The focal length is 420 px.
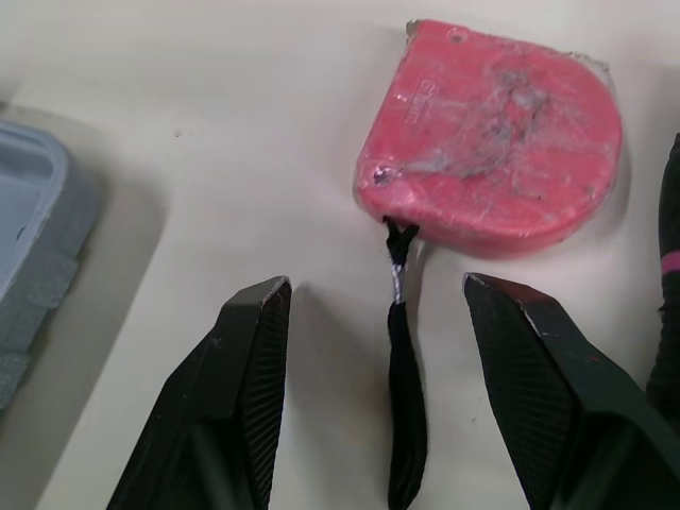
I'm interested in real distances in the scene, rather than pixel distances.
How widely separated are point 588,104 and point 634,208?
29mm

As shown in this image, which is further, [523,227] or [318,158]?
[318,158]

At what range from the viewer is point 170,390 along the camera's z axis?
64mm

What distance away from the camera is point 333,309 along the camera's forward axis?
3.97 inches

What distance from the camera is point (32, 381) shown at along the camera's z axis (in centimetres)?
9.9

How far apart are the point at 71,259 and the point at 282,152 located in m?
0.062

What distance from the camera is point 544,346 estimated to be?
0.216 ft

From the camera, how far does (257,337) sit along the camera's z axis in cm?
7.6

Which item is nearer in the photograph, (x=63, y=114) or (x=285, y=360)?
(x=285, y=360)

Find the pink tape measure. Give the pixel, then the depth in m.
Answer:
(495, 133), 0.101 m

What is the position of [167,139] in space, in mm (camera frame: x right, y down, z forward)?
(-50, -33, 120)

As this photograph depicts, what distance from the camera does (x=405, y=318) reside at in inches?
3.98

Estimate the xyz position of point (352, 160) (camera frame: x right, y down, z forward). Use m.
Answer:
(0.003, -0.026, 0.115)

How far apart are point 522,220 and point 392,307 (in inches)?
1.41

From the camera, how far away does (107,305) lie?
104 millimetres

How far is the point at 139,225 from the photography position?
11.1 centimetres

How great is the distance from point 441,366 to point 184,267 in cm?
6.8
